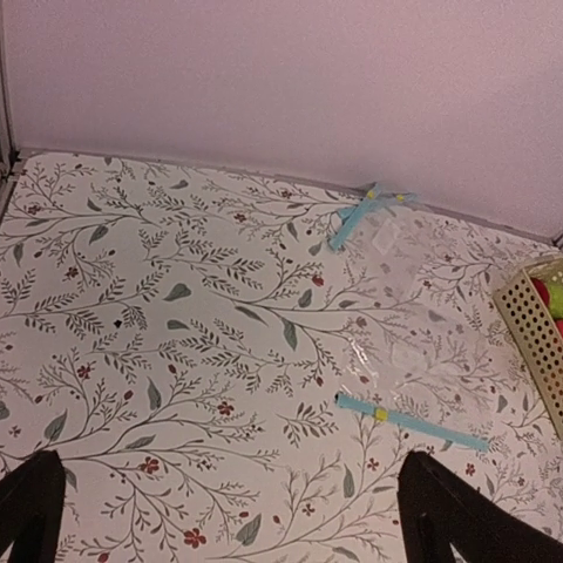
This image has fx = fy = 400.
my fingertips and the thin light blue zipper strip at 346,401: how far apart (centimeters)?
My estimate: 34.3 centimeters.
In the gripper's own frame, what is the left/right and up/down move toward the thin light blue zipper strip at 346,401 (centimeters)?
The gripper should go 12.4 centimeters to the right and 20.7 centimeters down.
